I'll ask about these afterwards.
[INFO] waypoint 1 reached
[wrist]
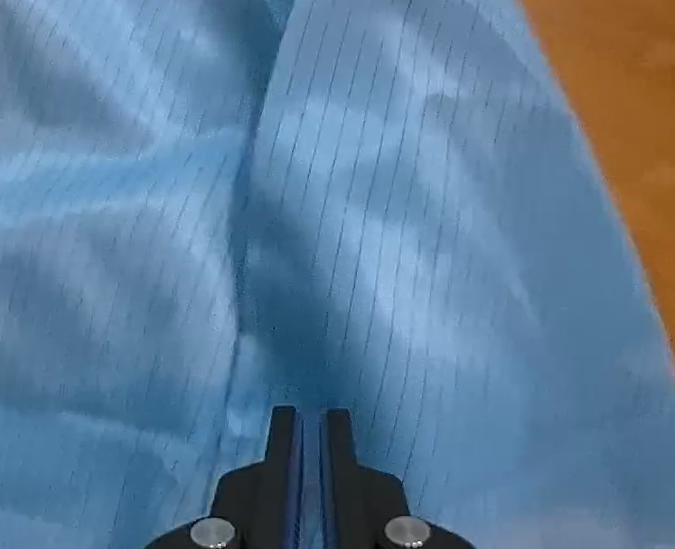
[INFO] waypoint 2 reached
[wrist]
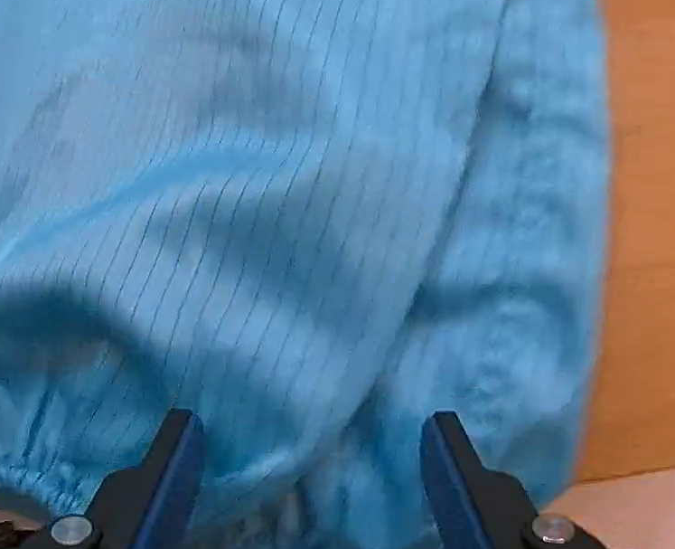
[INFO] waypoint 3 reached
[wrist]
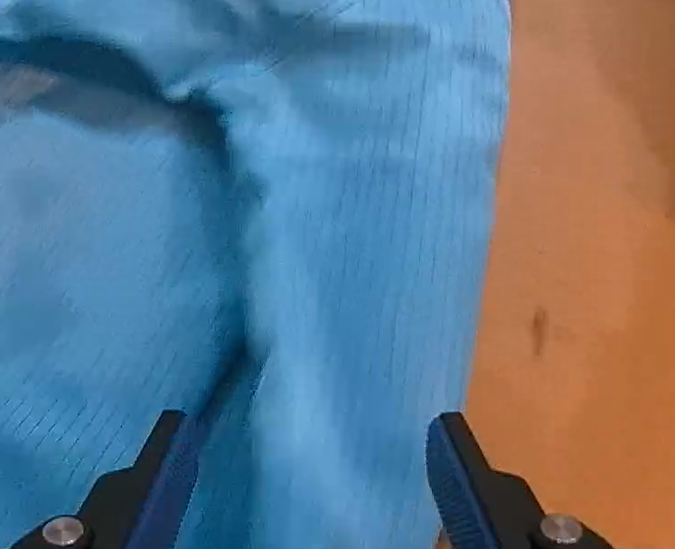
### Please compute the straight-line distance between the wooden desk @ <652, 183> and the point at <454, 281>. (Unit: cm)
12.0

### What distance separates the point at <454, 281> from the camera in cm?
18.8

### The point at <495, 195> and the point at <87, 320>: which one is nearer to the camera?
point at <87, 320>

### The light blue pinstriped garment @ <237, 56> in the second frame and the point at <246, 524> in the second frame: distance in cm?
12.8

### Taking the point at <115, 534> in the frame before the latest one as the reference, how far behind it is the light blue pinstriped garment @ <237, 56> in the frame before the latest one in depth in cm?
7.8

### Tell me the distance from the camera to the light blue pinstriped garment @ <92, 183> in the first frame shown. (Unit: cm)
14.0

